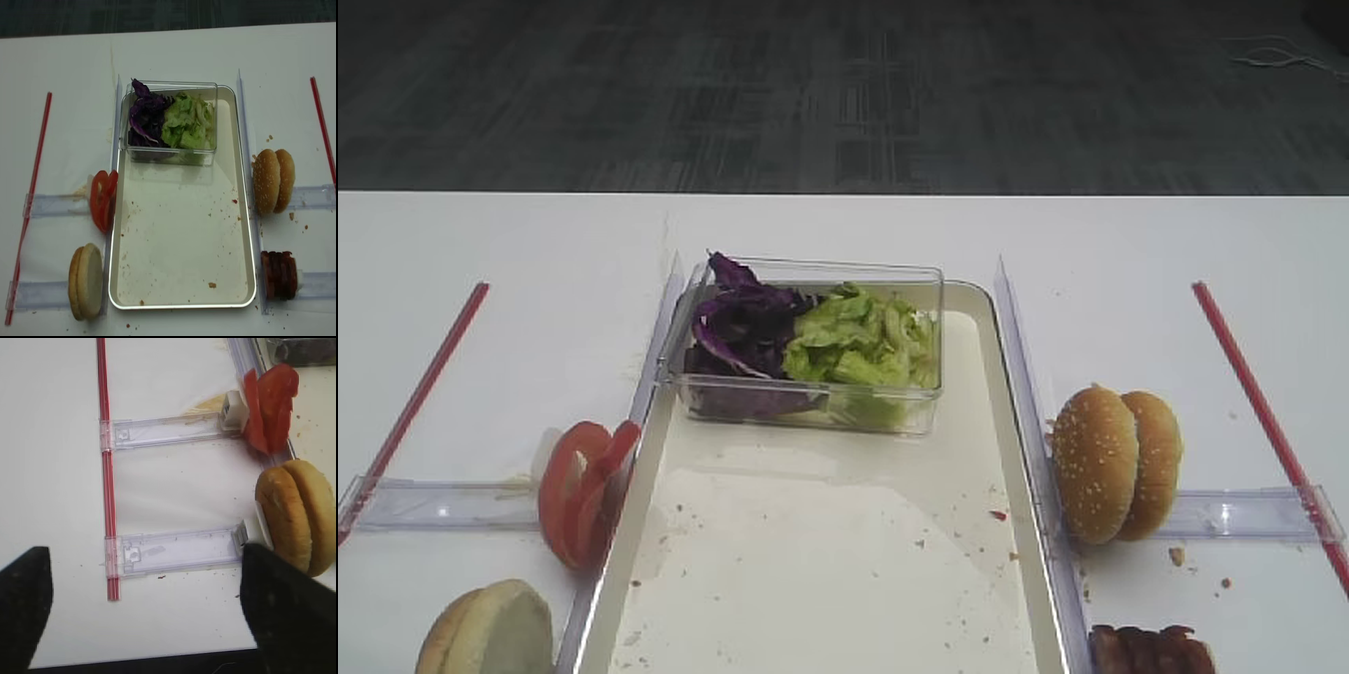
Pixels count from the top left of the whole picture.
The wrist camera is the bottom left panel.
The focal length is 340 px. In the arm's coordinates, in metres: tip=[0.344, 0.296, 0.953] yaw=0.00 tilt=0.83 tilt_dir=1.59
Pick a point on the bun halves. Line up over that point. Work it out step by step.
Bun halves: pixel (301, 516)
Spot straight below the gripper: (149, 621)
Offset right in the picture ≈ 0.104 m
Offset up in the picture ≈ 0.057 m
Picture right, in the arm's axes = (cos(yaw), sin(yaw)) = (cos(0.00), sin(0.00)) = (1.000, 0.000)
Picture up, in the arm's axes = (-sin(yaw), cos(yaw)) = (0.000, 1.000)
Move = offset right × picture right + offset up × picture up = 0.104 × (1.000, 0.000) + 0.057 × (0.000, 1.000) = (0.104, 0.057) m
Target = tip + move = (0.344, 0.296) + (0.104, 0.057) = (0.448, 0.353) m
Length of the move = √(0.104² + 0.057²) = 0.119 m
Lined up before moving (within 0.02 m)? 0.119 ≥ 0.02, so no
